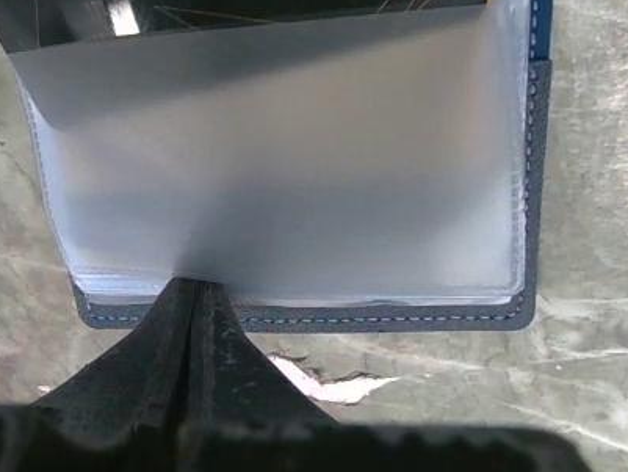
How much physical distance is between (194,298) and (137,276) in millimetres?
29

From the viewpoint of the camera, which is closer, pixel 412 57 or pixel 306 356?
pixel 412 57

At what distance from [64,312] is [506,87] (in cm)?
11.4

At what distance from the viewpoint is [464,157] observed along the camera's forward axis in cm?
13.3

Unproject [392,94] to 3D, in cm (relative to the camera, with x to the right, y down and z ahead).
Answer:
(1.4, -2.6, 12.6)

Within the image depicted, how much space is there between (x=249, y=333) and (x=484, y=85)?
76 mm

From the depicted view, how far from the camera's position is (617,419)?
6.76 inches

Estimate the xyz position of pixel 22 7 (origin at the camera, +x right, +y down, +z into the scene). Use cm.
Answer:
(-5.3, -4.2, 11.7)

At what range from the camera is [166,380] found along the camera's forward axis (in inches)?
3.43

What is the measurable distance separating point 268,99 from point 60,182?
49mm

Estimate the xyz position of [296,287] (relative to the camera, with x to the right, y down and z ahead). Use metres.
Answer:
(-0.004, 0.011, 0.147)

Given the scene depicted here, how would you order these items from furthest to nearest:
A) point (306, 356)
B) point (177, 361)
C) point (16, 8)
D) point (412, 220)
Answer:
1. point (306, 356)
2. point (412, 220)
3. point (16, 8)
4. point (177, 361)

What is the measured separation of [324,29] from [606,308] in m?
0.089

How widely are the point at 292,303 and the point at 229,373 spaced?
0.059 meters

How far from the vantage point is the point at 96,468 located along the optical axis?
41mm

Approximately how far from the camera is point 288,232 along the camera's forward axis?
14.0cm

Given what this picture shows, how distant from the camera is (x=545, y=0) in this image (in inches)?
4.91

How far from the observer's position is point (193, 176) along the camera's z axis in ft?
0.441

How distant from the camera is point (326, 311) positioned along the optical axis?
15.1 cm

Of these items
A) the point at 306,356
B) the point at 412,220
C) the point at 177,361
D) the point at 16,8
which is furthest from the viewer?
the point at 306,356

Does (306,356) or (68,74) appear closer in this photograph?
(68,74)

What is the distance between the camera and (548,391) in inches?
6.64

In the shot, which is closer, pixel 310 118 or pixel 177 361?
pixel 177 361
